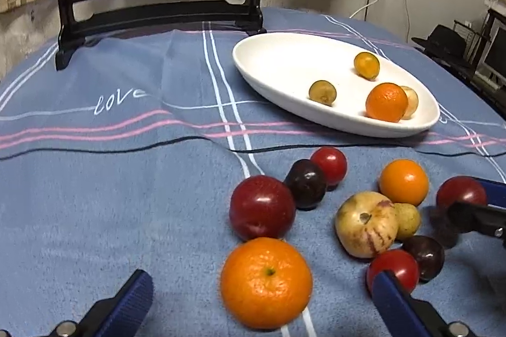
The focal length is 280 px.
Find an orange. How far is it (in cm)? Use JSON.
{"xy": [265, 280], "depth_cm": 11.5}
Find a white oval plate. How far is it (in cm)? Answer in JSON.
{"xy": [280, 65], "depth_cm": 33.5}
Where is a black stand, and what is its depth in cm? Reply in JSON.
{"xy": [245, 16], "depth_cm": 43.3}
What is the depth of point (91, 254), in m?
0.141
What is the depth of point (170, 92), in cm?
27.6
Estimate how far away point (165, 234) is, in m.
0.159
